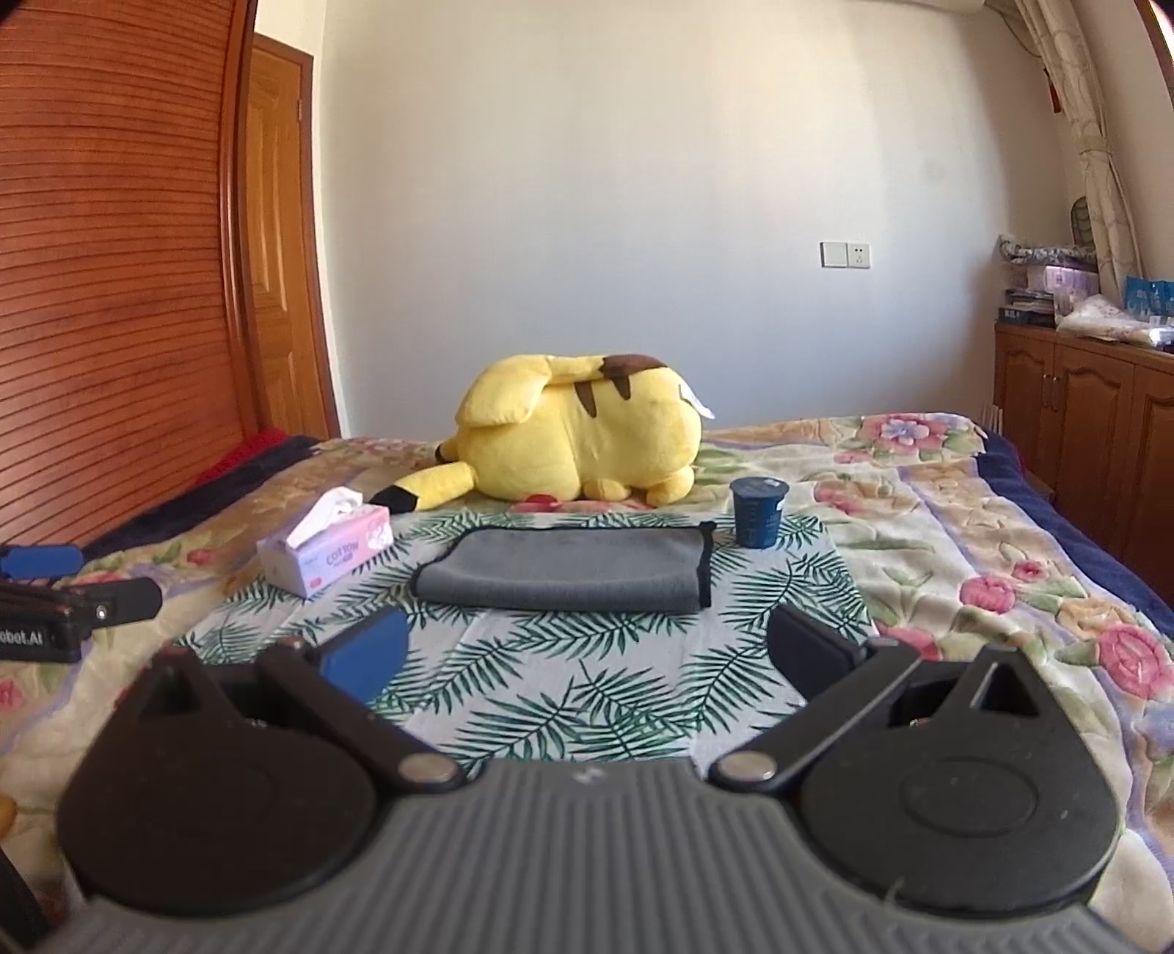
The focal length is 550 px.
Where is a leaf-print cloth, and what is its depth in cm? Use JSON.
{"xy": [491, 684], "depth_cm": 39.5}
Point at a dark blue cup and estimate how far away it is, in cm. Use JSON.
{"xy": [756, 494], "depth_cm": 56.9}
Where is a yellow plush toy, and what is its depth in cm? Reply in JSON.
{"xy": [601, 428], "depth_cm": 79.8}
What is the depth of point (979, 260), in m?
1.385
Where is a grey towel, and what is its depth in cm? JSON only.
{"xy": [499, 568], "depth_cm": 56.2}
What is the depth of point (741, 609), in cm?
47.1
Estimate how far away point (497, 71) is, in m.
1.503
